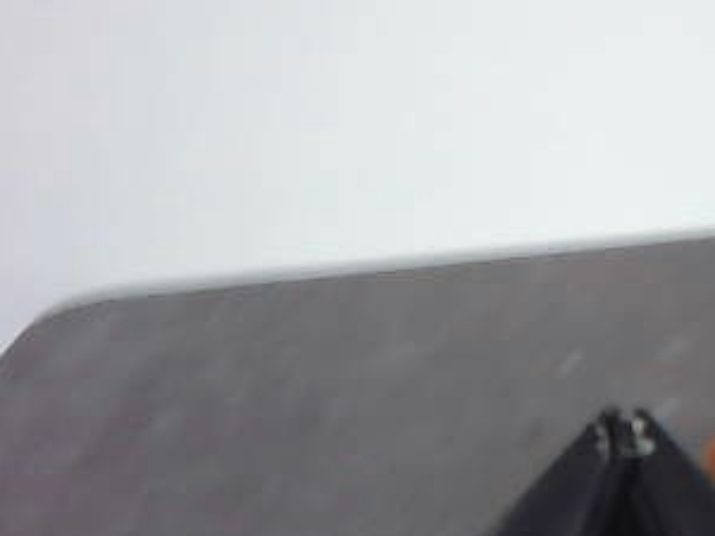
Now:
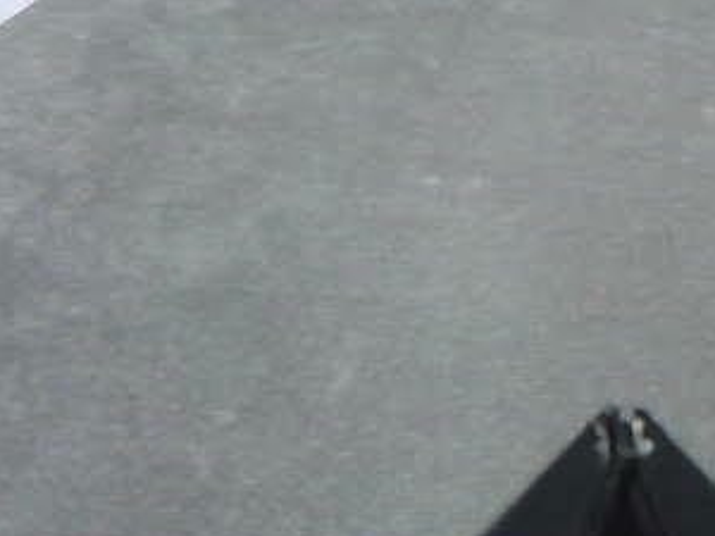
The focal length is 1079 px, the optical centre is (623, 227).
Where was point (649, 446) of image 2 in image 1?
on the gripper
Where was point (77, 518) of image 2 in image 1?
out of view
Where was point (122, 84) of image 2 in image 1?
out of view
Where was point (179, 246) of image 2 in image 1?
out of view
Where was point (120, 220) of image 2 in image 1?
out of view
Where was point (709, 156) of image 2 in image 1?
out of view
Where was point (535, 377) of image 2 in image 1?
out of view
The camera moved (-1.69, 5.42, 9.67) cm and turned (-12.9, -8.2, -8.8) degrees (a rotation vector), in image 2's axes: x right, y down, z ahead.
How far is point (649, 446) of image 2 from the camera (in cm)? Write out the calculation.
Match in image 1: it moves with the camera, so can't triangulate
Depth ≈ 11.9 cm
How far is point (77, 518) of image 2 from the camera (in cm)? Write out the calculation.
Match in image 1: out of view, so can't triangulate
Depth ≈ 26.5 cm
